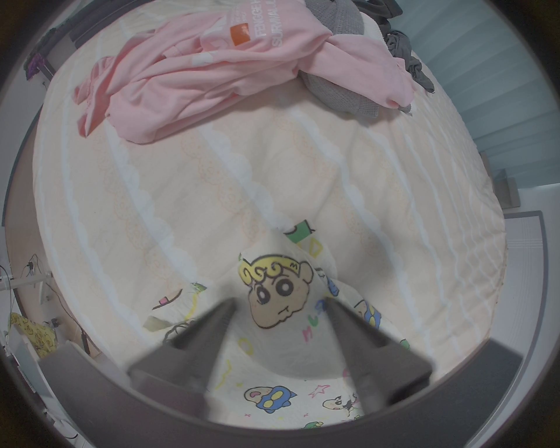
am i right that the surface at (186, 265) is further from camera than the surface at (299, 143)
No

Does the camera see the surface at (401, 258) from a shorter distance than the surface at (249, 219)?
No

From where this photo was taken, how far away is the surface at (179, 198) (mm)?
Approx. 100 mm

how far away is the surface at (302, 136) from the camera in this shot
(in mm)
Approx. 120 mm

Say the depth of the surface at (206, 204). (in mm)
Approx. 104 mm

